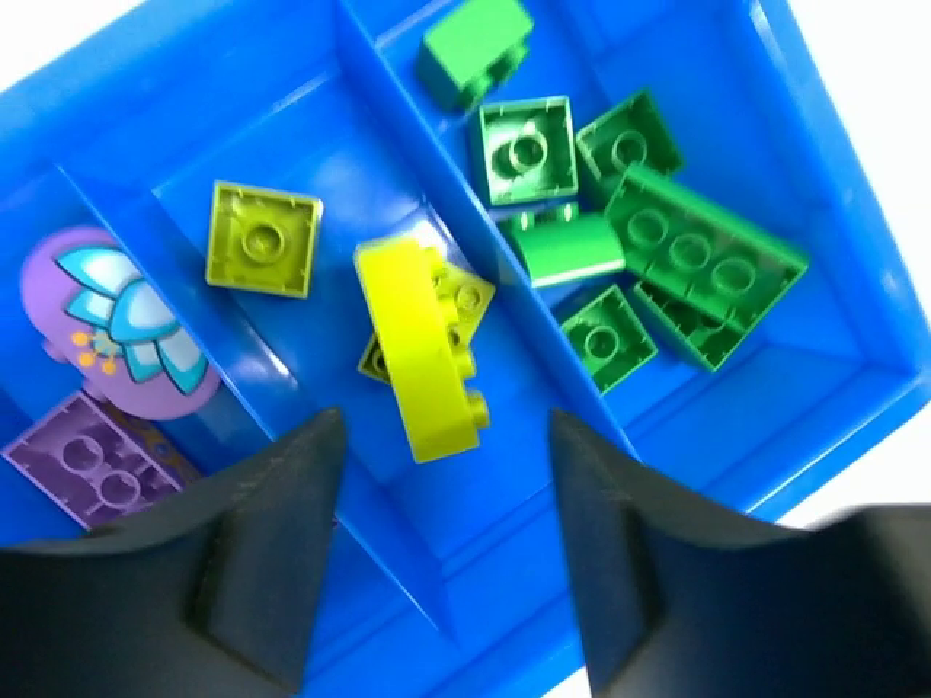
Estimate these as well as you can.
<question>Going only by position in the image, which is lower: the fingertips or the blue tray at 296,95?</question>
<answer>The fingertips.</answer>
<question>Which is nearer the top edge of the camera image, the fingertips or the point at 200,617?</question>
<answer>The fingertips.</answer>
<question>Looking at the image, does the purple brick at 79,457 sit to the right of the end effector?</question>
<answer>no</answer>
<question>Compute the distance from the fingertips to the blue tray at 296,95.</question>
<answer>About 0.125 m.</answer>
